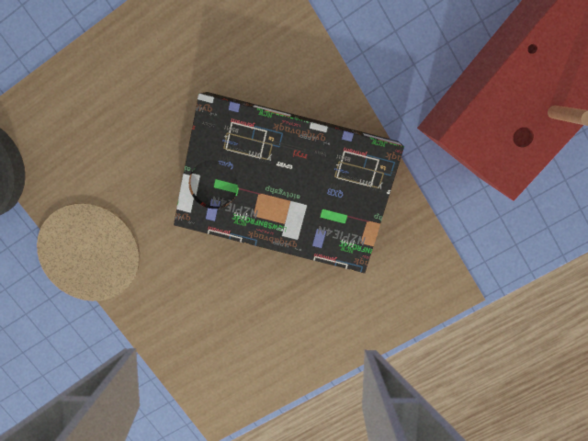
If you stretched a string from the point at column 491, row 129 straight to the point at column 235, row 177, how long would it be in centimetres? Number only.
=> 19
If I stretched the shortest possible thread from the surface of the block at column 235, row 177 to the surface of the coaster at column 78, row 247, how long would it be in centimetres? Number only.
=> 5
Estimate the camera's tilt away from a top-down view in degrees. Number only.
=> 16
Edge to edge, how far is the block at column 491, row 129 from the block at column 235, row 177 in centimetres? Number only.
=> 2
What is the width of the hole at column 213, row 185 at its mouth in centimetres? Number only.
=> 4
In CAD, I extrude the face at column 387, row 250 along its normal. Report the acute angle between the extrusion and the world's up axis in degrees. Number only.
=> 0
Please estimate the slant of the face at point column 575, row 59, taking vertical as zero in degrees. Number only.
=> 90
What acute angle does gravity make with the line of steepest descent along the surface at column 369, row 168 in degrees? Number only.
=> 90
